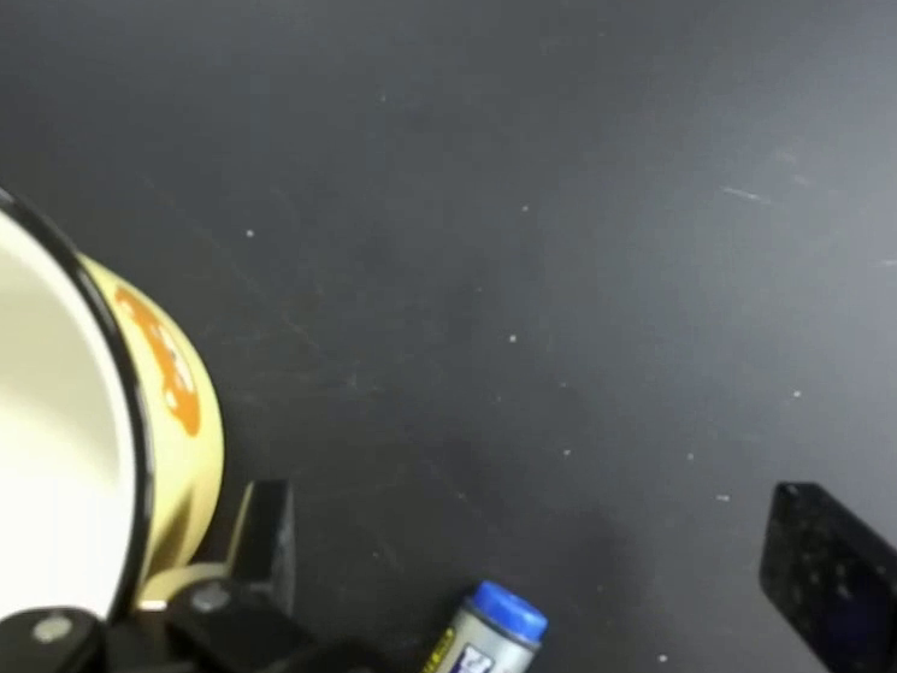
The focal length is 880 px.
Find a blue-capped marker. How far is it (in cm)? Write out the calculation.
Pixel: (491, 638)
Endpoints: (449, 627), (521, 672)
Size in the image = sqrt((521 - 449)^2 + (672 - 627)^2) = 85 px
True size: about 1.8 cm
Distance = focal length * true size / size in the image = 880 * 1.8 / 85 = 18.6 cm
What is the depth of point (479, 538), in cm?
20.6
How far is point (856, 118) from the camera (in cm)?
20.3
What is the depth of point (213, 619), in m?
0.111
